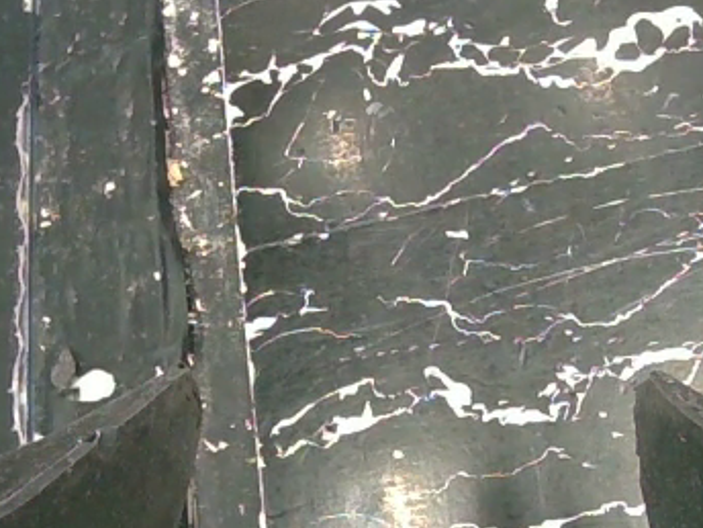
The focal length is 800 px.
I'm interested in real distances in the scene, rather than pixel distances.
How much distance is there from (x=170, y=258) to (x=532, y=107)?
0.166 m

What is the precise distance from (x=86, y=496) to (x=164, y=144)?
29.5 centimetres

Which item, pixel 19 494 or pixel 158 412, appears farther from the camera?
pixel 158 412

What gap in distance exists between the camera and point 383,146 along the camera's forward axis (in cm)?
33.4

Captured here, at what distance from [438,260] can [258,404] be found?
0.089m

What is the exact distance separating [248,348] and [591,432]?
0.136m

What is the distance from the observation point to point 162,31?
401 millimetres

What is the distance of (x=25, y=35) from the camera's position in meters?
0.416

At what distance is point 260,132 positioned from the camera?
0.355 m

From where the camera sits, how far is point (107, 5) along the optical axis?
412 mm

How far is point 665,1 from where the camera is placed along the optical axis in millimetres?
318

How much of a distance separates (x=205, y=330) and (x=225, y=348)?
14 mm

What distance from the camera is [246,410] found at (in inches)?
12.64

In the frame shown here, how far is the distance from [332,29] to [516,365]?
174mm

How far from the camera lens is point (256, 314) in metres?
0.325

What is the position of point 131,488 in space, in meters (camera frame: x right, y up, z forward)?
(-0.031, -0.032, 0.116)

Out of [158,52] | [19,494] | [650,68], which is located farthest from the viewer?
[158,52]

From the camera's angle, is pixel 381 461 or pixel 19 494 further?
pixel 381 461

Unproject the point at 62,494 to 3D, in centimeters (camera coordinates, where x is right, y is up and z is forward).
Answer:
(-3.3, -2.7, 9.5)

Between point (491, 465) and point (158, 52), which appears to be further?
point (158, 52)

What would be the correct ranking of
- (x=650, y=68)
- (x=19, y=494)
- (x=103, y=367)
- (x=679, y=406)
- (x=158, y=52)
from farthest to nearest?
(x=158, y=52) > (x=103, y=367) > (x=650, y=68) > (x=679, y=406) > (x=19, y=494)

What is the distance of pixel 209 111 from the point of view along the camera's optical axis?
37.8 cm

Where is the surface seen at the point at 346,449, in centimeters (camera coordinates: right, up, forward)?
(-0.2, -6.8, 29.5)
